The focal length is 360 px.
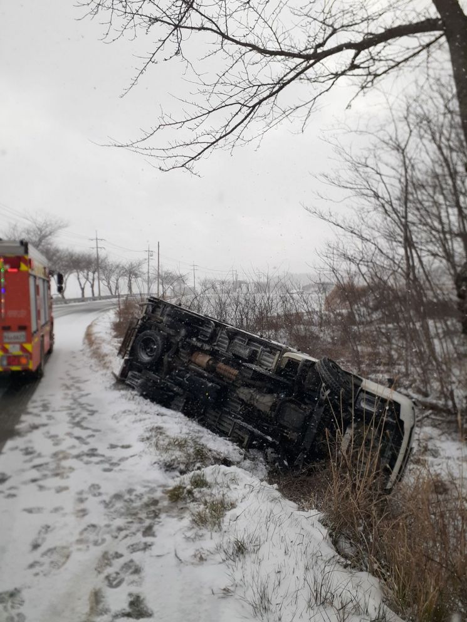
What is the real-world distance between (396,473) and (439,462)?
11.8 ft

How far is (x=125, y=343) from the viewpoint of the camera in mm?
7105

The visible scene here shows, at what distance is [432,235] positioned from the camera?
4.41 meters

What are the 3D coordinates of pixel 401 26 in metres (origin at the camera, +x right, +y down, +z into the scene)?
(1.60, -2.72, 3.44)

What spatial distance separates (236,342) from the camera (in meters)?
5.59

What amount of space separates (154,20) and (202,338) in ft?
13.6

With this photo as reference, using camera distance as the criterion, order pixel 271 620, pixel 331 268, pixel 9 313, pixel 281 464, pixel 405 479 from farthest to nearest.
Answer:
pixel 331 268 > pixel 9 313 > pixel 281 464 > pixel 405 479 > pixel 271 620

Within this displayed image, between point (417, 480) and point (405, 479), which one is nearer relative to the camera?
point (417, 480)

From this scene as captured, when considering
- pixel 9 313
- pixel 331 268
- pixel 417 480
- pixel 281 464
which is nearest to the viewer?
pixel 417 480

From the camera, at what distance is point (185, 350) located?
20.3 ft

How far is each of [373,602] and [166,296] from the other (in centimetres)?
1105

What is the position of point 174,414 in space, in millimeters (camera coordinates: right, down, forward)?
(-969, 1705, 5922)

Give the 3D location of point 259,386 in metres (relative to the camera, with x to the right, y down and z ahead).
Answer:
(0.37, 1.08, 5.16)

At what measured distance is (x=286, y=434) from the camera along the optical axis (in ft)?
15.4

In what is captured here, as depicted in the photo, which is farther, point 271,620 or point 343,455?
point 343,455

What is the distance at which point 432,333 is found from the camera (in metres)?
5.37

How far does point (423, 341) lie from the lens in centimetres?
678

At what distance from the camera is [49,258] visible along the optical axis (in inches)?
1651

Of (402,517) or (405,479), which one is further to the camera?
(405,479)

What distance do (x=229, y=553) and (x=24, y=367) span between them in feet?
17.6

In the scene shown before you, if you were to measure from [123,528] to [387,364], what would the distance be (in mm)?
7558

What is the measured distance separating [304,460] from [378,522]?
181 centimetres

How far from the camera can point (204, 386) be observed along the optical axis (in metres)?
5.63
